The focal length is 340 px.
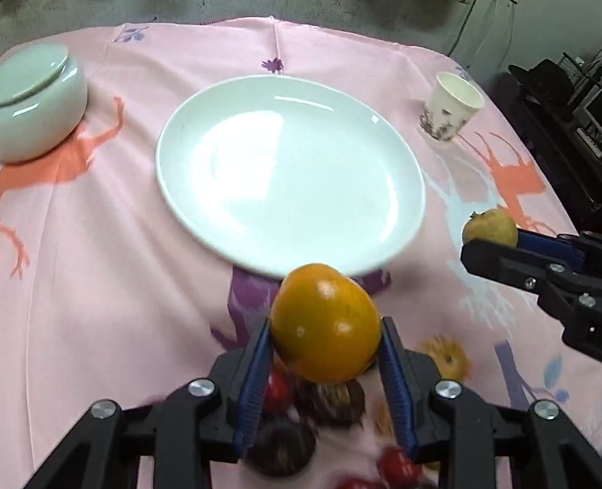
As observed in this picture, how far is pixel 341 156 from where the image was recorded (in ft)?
1.150

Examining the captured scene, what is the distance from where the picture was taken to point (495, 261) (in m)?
0.135

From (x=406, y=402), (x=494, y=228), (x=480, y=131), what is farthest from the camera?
(x=480, y=131)

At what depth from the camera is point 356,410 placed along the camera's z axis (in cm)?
20.5

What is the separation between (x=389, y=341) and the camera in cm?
10.3

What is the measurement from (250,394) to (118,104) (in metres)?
0.354

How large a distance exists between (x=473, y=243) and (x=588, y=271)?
0.240ft

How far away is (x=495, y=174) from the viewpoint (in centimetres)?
40.8

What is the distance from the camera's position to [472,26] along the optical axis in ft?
2.970

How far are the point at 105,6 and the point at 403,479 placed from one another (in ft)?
3.711

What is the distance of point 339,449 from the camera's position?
206 mm

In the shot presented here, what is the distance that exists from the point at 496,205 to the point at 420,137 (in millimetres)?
136

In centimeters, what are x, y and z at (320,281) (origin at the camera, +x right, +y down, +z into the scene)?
(0.6, 1.2, 11.0)

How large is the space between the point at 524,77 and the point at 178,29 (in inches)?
49.16

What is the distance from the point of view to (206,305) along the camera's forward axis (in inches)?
9.48

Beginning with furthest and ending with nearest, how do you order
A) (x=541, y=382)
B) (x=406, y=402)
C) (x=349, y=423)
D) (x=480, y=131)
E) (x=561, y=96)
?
(x=561, y=96) → (x=480, y=131) → (x=541, y=382) → (x=349, y=423) → (x=406, y=402)

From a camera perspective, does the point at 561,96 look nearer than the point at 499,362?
No

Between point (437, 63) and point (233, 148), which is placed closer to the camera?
point (233, 148)

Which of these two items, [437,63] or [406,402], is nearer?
[406,402]

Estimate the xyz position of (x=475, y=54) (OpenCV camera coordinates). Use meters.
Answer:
(0.656, -0.728, 1.008)

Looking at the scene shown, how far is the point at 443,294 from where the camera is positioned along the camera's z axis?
0.296 metres

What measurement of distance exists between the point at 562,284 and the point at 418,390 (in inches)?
3.08

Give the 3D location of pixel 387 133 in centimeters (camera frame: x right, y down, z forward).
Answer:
(9.7, -12.7, 35.8)
